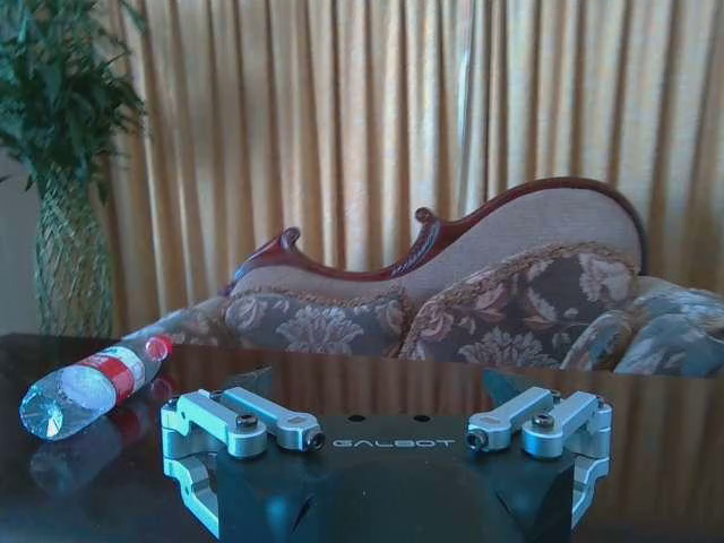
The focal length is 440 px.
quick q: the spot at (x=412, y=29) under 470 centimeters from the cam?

Yes.

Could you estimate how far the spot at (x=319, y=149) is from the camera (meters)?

Around 2.350 meters.

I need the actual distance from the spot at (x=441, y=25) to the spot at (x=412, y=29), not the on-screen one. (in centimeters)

Around 14.1 centimeters.

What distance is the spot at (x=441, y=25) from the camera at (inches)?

Around 82.9 inches.

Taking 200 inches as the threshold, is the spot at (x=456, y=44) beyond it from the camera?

No.

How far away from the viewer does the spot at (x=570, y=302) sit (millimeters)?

Around 1403 millimeters.

